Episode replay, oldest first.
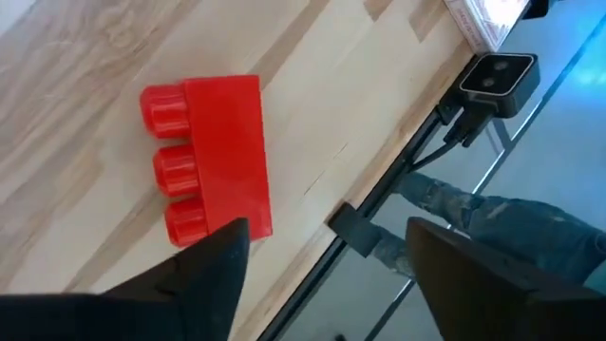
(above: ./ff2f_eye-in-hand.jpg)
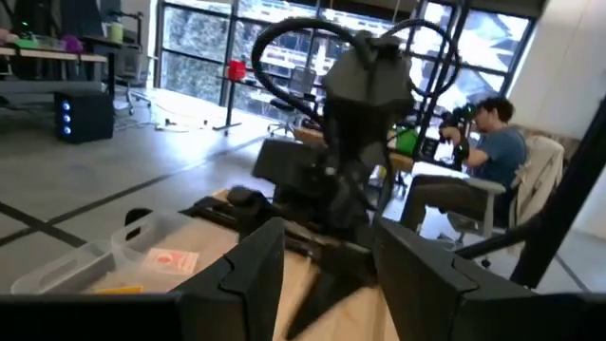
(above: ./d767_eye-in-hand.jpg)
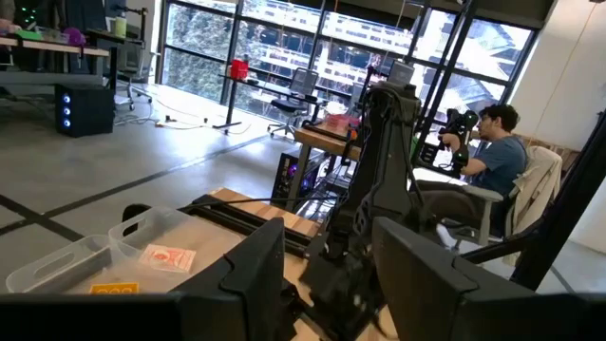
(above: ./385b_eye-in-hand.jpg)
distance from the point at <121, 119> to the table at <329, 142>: 330.7 cm.
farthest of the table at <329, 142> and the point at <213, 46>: The point at <213, 46>.
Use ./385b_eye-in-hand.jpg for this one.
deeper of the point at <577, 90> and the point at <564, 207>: The point at <577, 90>.
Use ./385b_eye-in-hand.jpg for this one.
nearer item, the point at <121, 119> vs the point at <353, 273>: The point at <353, 273>.
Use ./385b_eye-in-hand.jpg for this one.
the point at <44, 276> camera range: 43.5 cm.
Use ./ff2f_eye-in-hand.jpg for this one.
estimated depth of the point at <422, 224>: 9.4 cm.
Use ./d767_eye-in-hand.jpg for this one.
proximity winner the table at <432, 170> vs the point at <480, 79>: The table at <432, 170>.
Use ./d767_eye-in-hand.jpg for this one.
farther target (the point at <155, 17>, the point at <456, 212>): The point at <155, 17>.
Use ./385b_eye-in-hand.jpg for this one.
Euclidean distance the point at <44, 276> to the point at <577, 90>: 496.2 cm.
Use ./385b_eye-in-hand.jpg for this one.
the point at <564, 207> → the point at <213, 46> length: 534.3 cm.
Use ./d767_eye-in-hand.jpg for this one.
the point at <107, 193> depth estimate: 244.1 cm.
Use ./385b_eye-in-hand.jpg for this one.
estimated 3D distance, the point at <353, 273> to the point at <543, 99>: 462.9 cm.
